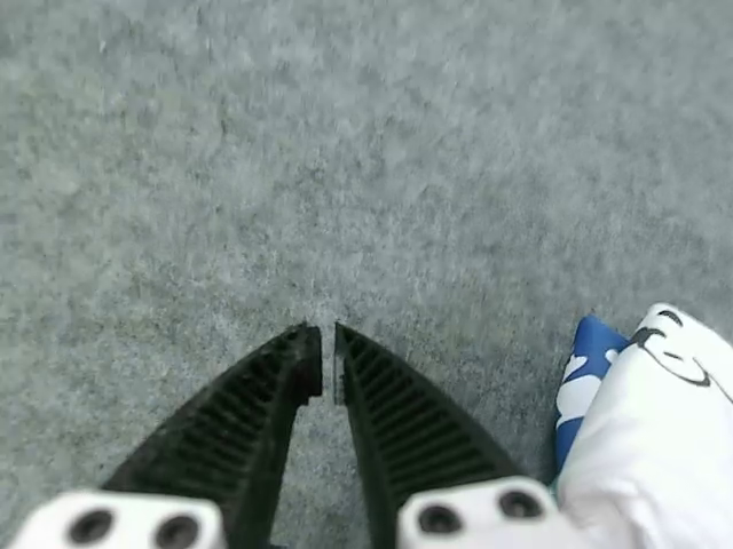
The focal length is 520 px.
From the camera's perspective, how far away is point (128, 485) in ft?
0.27

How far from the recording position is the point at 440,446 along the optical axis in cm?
9.1

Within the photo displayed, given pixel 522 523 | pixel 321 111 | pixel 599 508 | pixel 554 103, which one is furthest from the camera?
pixel 554 103

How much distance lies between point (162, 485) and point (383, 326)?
0.455ft

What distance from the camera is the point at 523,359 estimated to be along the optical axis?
23.2 cm

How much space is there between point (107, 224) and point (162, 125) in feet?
0.15

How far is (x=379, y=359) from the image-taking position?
114 millimetres

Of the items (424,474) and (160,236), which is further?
(160,236)

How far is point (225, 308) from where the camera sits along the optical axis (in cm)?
19.6

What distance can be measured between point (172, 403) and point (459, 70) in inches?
7.81

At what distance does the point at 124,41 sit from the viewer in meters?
0.21

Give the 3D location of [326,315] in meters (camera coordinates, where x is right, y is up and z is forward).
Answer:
(-0.013, -0.019, 0.207)

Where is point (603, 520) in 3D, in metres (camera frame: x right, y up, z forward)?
(0.076, -0.080, 0.164)

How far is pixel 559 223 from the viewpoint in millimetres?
252

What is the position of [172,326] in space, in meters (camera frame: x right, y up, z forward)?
(-0.068, -0.021, 0.189)

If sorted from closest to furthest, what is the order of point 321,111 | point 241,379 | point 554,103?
point 241,379, point 321,111, point 554,103

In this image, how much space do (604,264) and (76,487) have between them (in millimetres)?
240

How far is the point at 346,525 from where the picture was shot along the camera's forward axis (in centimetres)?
19.2

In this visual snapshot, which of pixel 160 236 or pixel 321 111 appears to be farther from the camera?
pixel 321 111

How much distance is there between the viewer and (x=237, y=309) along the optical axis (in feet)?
0.65

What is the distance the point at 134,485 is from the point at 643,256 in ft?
0.85

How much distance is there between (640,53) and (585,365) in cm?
19.5

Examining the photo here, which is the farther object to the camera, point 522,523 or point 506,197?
point 506,197
